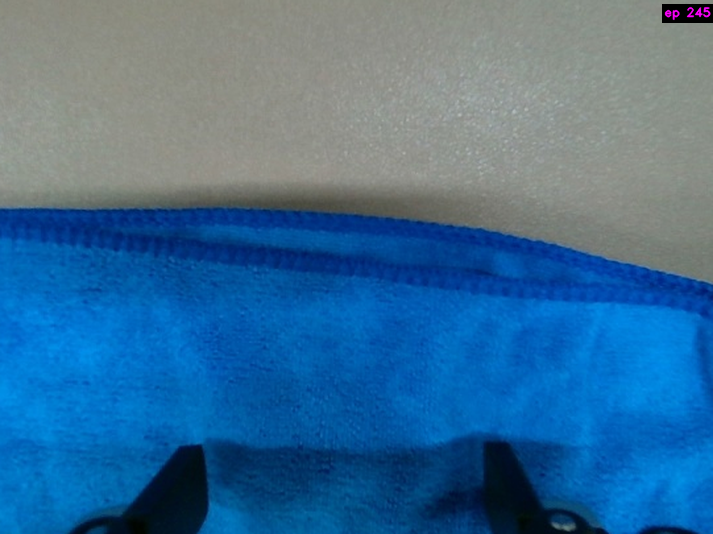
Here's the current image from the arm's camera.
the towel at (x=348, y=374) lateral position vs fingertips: right by 0.2 cm
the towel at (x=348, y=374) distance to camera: 14.9 cm
